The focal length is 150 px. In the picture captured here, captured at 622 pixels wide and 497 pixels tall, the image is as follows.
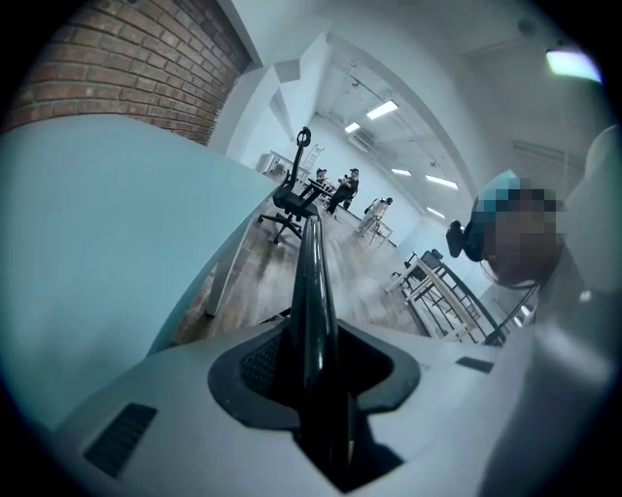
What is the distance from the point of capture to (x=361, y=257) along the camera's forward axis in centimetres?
295.0

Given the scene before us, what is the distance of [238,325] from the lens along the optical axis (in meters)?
0.735

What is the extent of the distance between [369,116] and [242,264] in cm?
446.0

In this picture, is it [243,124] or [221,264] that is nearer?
[221,264]

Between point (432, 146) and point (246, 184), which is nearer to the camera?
point (246, 184)

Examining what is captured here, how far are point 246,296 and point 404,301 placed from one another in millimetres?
2877

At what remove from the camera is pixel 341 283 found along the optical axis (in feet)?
5.676

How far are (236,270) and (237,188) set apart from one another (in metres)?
0.927

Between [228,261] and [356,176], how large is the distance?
4.486 m

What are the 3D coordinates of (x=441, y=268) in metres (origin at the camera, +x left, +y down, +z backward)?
(-2.592, 0.404, -2.327)

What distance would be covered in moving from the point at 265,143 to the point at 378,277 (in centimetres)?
349.3

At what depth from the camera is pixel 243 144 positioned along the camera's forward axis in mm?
1260

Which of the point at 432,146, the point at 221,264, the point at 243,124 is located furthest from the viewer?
the point at 432,146

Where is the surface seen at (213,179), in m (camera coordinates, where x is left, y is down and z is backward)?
(0.177, -0.126, -0.224)

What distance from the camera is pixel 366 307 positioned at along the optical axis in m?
1.645

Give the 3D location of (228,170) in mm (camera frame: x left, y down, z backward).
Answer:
(190, -182, -293)

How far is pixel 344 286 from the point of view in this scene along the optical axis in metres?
1.716

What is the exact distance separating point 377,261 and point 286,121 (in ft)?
12.778

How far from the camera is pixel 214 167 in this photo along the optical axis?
10.37 inches

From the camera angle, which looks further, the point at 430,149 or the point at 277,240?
the point at 430,149

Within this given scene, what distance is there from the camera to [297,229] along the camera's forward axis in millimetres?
2122

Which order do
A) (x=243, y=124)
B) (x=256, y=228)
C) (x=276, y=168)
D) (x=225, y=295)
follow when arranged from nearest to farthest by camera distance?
(x=225, y=295) → (x=243, y=124) → (x=256, y=228) → (x=276, y=168)

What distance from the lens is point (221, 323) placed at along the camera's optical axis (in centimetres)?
68.2
